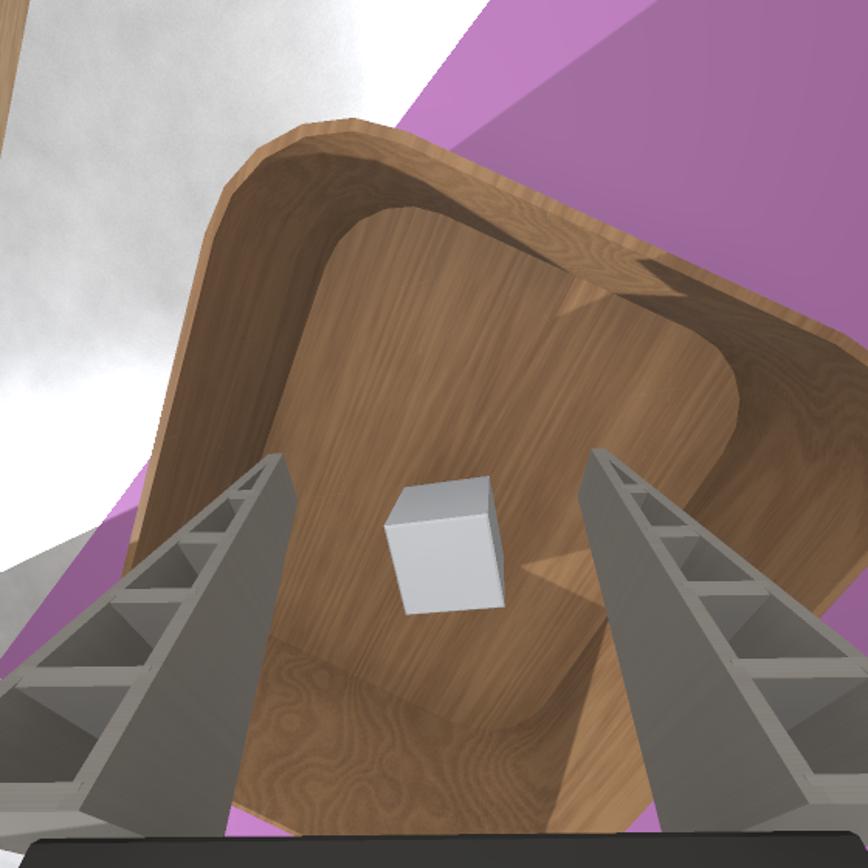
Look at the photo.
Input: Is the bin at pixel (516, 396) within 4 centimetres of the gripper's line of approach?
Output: no
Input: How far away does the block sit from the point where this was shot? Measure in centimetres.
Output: About 17.2 centimetres from the camera.
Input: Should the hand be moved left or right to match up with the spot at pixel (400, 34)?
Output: Pretty sure it's left.
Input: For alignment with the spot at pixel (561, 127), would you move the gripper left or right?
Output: I'd say right.
